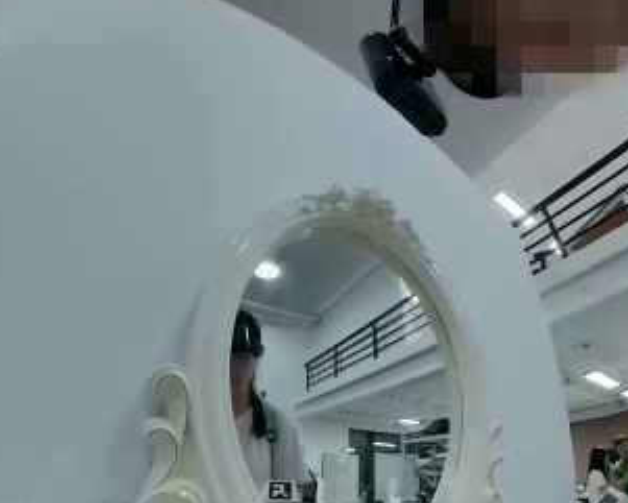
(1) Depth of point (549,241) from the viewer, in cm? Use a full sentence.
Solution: The picture puts point (549,241) at a depth of 312.2 centimetres.
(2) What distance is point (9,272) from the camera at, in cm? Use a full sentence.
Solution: From where the picture was taken, point (9,272) is about 32.2 centimetres away.
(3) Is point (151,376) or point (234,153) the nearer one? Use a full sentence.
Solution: In the depth comparison of point (151,376) and point (234,153), the closer one is point (151,376).
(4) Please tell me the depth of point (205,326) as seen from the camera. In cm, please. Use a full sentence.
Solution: The distance between the camera and point (205,326) comes out to 36.8 centimetres.
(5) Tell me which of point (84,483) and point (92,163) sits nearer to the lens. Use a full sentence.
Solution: Between point (84,483) and point (92,163), the one more in the foreground is point (84,483).
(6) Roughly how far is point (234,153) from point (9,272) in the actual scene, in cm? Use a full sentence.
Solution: A straight line from point (234,153) to point (9,272) would be 44.9 centimetres long.
